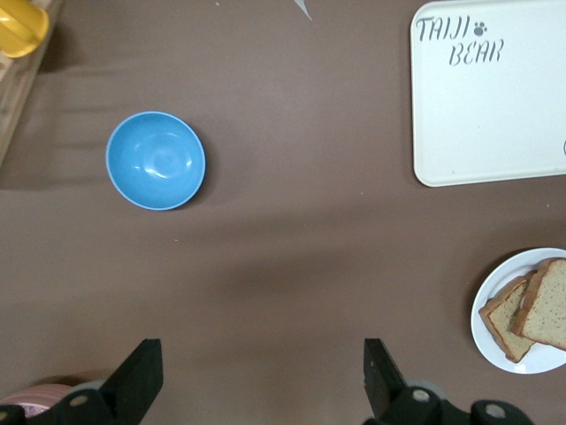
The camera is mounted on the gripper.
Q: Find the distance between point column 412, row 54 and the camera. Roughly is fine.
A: 51 centimetres
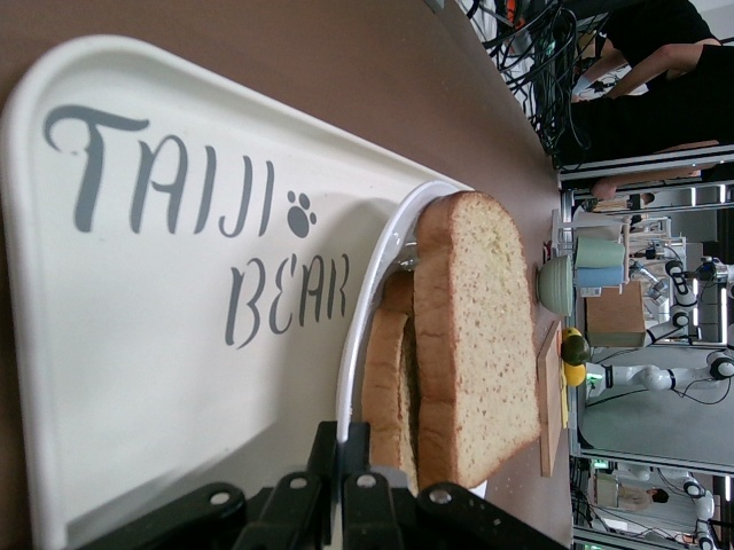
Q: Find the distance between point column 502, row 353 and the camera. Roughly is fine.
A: 23 centimetres
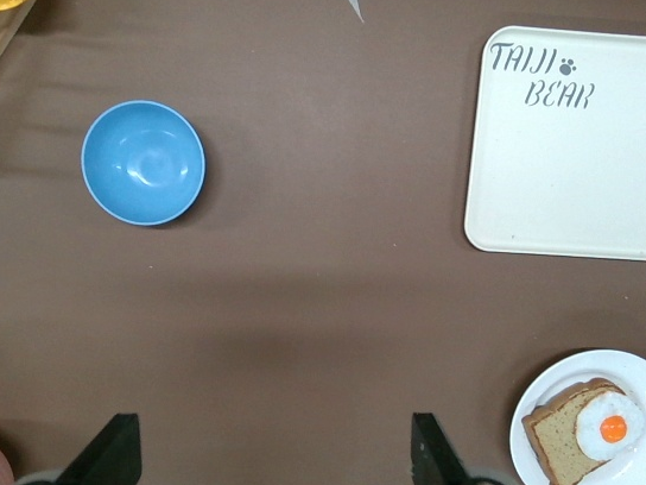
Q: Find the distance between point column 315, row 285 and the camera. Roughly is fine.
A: 58 centimetres
